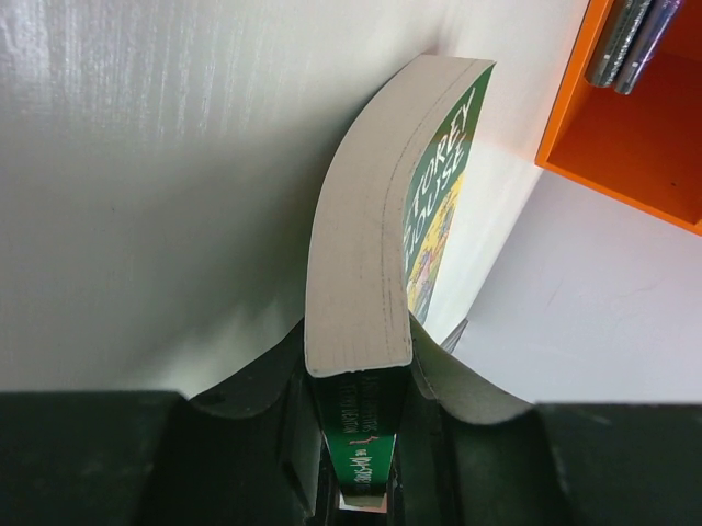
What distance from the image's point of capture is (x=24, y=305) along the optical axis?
7.9 centimetres

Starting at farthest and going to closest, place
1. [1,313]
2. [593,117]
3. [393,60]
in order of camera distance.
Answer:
[593,117] → [393,60] → [1,313]

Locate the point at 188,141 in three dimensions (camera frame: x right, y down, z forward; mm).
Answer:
(-36, -26, 91)

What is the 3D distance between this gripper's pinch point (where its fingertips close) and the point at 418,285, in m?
0.050

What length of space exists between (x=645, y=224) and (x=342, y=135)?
2.094ft

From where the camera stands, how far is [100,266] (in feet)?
0.290

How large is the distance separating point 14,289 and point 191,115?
46mm

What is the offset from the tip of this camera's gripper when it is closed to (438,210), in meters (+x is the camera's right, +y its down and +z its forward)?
(0.032, -0.040, 0.022)

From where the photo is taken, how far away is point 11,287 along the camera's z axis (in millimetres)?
75

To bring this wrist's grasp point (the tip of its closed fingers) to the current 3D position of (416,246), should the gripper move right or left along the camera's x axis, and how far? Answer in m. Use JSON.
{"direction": "right", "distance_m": 0.021}

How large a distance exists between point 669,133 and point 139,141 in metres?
0.596

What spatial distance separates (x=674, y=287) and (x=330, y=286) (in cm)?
70.3

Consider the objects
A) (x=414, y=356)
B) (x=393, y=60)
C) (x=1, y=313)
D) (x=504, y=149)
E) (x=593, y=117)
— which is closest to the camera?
(x=1, y=313)

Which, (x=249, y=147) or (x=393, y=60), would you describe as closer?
(x=249, y=147)

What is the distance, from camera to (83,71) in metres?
0.067

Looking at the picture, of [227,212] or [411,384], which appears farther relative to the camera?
[227,212]

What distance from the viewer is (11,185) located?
0.067 metres

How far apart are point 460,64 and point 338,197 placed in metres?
0.073

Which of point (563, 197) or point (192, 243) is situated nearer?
point (192, 243)

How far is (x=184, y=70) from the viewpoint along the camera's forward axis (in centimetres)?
8.2

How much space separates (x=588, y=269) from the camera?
67.4 centimetres

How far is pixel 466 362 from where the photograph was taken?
0.840 metres

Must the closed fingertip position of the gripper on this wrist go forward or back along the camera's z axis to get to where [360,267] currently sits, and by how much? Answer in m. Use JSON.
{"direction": "back", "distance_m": 0.046}

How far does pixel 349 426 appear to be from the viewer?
11.6 cm

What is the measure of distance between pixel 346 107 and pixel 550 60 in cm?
26.6

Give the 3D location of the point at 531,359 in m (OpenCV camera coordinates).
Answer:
(0.316, 0.174, 0.770)

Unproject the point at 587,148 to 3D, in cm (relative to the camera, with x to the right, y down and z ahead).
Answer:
(27.4, -13.7, 50.5)
